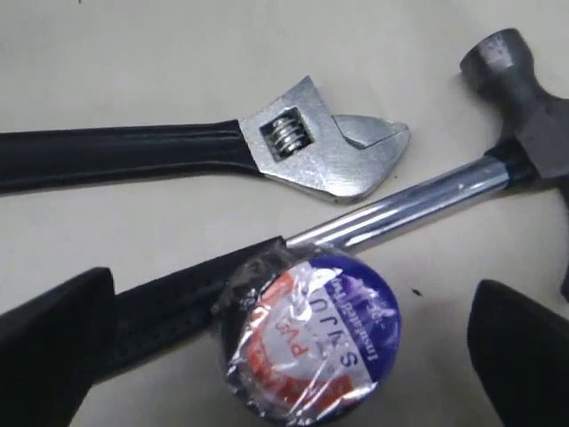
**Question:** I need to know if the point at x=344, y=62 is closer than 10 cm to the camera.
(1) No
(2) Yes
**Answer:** 1

